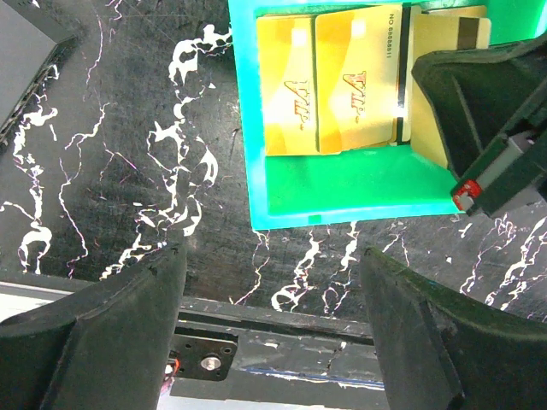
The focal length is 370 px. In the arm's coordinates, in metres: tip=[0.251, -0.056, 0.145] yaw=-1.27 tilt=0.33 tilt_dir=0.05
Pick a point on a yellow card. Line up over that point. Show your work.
Yellow card: pixel (357, 33)
Where the gripper would land: (264, 192)
Error right in the image ≈ 0.059 m
Error up in the image ≈ 0.068 m
Image right, in the arm's axes = (cos(yaw), sin(yaw)) = (cos(-1.27), sin(-1.27)) = (0.296, -0.955)
Image up, in the arm's axes = (-sin(yaw), cos(yaw)) = (0.955, 0.296)
Move = error right * image right + error up * image up = 0.059 * (0.296, -0.955) + 0.068 * (0.955, 0.296) = (0.082, -0.036) m
Target = tip + move = (0.251, -0.056) + (0.082, -0.036) = (0.333, -0.092) m
Distance to move = sqrt(0.082^2 + (-0.036)^2) = 0.090 m
Lined up before moving (within 0.02 m)? 0.090 >= 0.02, so no
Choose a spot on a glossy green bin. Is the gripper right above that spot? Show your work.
Glossy green bin: pixel (375, 183)
Where the gripper would land: (264, 192)
Error right in the image ≈ 0.069 m
Error up in the image ≈ -0.010 m, ignoring height (the point only appears above the landing spot because of the viewpoint)
Image right, in the arm's axes = (cos(yaw), sin(yaw)) = (cos(-1.27), sin(-1.27)) = (0.296, -0.955)
Image up, in the arm's axes = (-sin(yaw), cos(yaw)) = (0.955, 0.296)
Move = error right * image right + error up * image up = 0.069 * (0.296, -0.955) + (-0.010) * (0.955, 0.296) = (0.011, -0.069) m
Target = tip + move = (0.251, -0.056) + (0.011, -0.069) = (0.262, -0.125) m
Distance to move = sqrt(0.011^2 + (-0.069)^2) = 0.070 m
Lined up (within 0.02 m)? 0.070 >= 0.02, so no
